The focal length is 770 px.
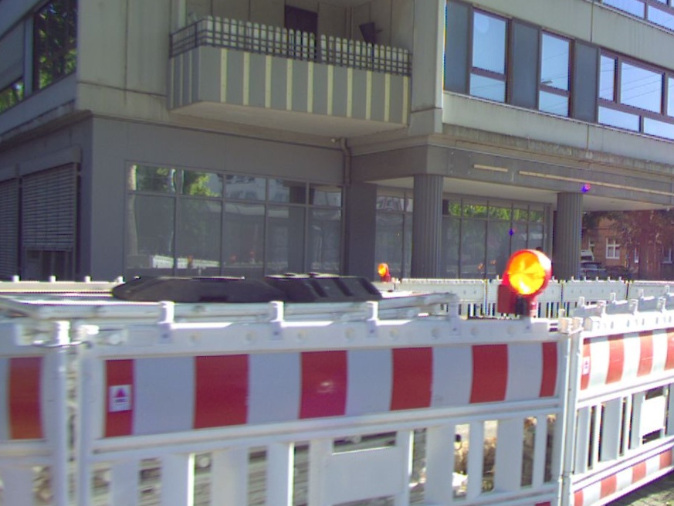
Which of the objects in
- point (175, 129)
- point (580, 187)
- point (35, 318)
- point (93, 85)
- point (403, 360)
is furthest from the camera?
point (580, 187)

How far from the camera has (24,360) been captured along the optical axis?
2.48 metres

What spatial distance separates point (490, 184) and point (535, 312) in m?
3.69

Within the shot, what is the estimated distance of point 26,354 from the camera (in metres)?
2.50

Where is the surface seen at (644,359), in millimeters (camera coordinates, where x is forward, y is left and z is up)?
(4214, -1759, -586)

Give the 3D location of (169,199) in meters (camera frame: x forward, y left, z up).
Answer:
(14.97, 3.11, 0.97)

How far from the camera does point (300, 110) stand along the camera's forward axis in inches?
567

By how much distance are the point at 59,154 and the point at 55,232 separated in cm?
148

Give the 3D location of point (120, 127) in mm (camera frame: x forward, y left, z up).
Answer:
(14438, 3856, 2183)

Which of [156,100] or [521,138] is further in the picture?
[521,138]

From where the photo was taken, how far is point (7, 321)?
9.80ft

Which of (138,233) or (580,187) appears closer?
(138,233)

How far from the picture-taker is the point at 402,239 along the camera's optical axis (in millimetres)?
18152

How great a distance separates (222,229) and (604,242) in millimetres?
50997

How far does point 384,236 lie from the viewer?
1789 cm

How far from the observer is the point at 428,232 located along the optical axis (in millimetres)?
15062

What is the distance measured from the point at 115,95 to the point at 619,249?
5209 cm

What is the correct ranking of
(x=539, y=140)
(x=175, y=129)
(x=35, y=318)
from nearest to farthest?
(x=35, y=318), (x=175, y=129), (x=539, y=140)

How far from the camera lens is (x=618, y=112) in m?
18.4

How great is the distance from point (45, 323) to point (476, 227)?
1701 cm

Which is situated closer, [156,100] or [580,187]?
[156,100]

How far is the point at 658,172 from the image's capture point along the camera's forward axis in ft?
63.1

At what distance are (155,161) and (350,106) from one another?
3.77 metres
